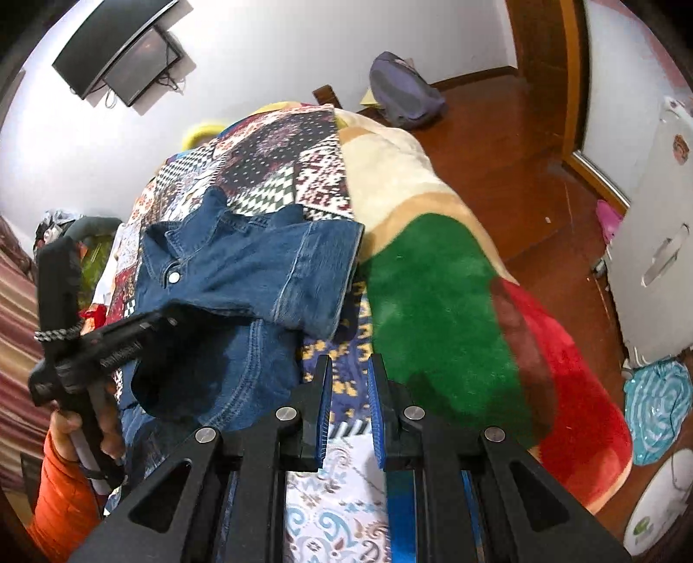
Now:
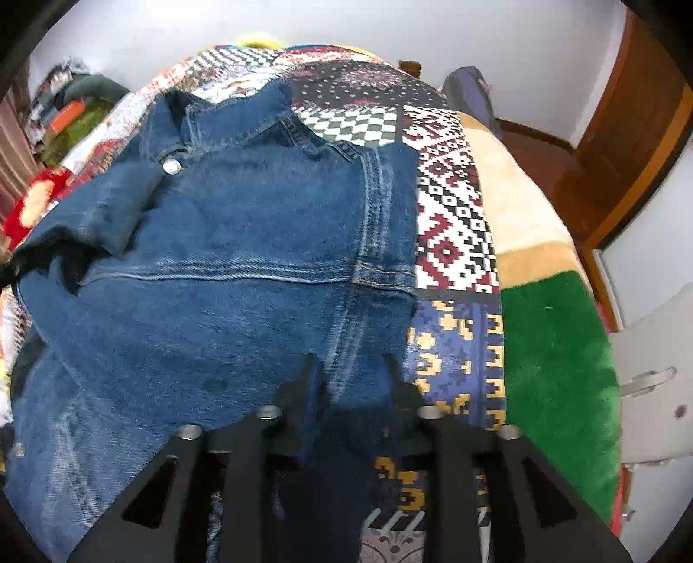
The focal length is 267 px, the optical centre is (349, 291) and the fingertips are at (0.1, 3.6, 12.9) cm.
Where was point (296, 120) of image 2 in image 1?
[229, 214]
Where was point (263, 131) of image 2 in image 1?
[214, 230]
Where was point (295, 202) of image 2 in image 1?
[242, 270]
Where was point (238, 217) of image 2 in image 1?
[218, 294]
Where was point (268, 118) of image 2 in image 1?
[213, 220]
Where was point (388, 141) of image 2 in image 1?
[288, 195]
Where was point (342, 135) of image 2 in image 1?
[263, 205]
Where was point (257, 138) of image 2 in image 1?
[213, 236]
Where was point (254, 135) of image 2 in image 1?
[211, 235]
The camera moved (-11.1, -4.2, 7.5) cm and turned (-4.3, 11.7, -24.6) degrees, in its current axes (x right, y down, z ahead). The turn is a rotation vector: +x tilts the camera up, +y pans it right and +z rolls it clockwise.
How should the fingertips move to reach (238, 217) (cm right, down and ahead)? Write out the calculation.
Match in image 1: (218, 294)
Lens distortion: too large to triangulate
Depth by eye ≈ 17.3 cm
Right of the camera ≈ -8.0 cm
Down from the camera ≈ -5.3 cm
From the fingertips = (right, down, depth) - fingertips = (-8.0, -5.3, 17.3) - (0.1, 3.6, 12.9) = (-8.1, -8.9, 4.4) cm
Would closing now pinch that exact spot? no
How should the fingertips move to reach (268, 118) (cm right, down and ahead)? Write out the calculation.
Match in image 1: (213, 220)
Lens distortion: large, but it has little effect on this depth
With the camera's turn undone = (213, 220) rotated by (4.3, -11.7, 24.6) degrees = (187, 116)
Disparity in x = 187 - 268 = -81 px
Pixels from centre = 187 - 349 = -162 px
Depth = (focal length × move right - pixels from centre × move ahead) / disparity = (267 × (-11.1) - (-162) × 7.5) / (-81) = (-2963.7 - (-1215)) / (-81) = -1748.7 / (-81) = 21.6 cm
Right of the camera ≈ -8.1 cm
Down from the camera ≈ -17.3 cm
From the fingertips = (right, down, depth) - fingertips = (-8.1, -17.3, 21.6) - (0.1, 3.6, 12.9) = (-8.2, -20.9, 8.7) cm
Would closing now pinch that exact spot? no
